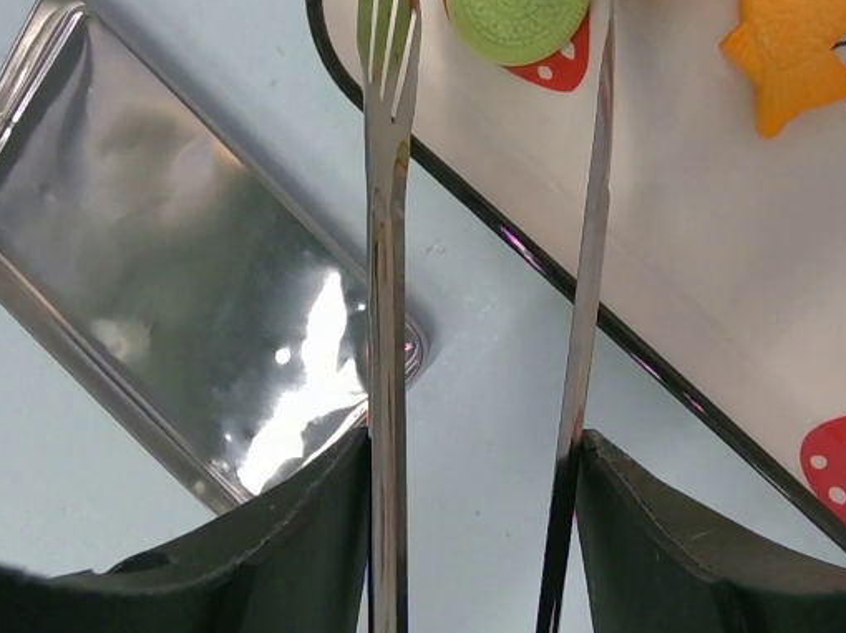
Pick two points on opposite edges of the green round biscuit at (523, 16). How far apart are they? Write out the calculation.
Actual size ≈ 4.1 cm
Opposite edges: (452, 16), (583, 16)
Size in the image = 583 - 452 = 131 px
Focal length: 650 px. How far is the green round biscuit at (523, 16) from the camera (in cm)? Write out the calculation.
Distance from the camera = focal length * actual size / size in the image = 650 * 4.1 / 131 = 20.3 cm
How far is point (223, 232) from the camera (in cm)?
24.6
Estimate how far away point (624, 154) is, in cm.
20.8
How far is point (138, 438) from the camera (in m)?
0.27
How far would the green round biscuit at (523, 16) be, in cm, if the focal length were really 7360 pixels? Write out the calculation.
Distance from the camera = focal length * actual size / size in the image = 7360 * 4.1 / 131 = 230.4 cm
